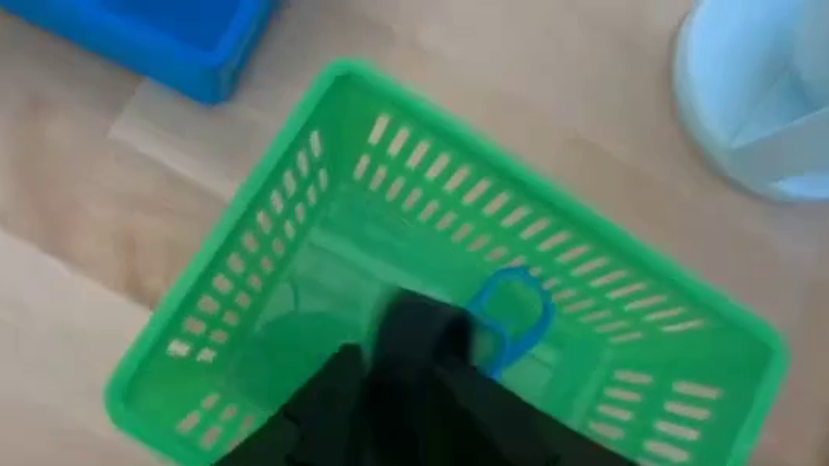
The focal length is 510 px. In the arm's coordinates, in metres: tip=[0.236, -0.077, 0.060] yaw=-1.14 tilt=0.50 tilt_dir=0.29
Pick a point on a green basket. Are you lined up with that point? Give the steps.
Green basket: at (445, 269)
Going straight down, the gripper lands at: (361, 360)
Error right in the picture ≈ 0.032 m
Error up in the picture ≈ 0.034 m
Picture right, in the arm's axes = (cos(yaw), sin(yaw)) = (cos(-1.14), sin(-1.14)) = (0.418, -0.909)
Picture up, in the arm's axes = (-sin(yaw), cos(yaw)) = (0.909, 0.418)
Move = error right × picture right + error up × picture up = 0.032 × (0.418, -0.909) + 0.034 × (0.909, 0.418) = (0.044, -0.015) m
New position = tip + move = (0.236, -0.077) + (0.044, -0.015) = (0.280, -0.092) m
Distance to move = √(0.044² + (-0.015)²) = 0.046 m
Lined up (within 0.02 m)? 0.046 ≥ 0.02, so no
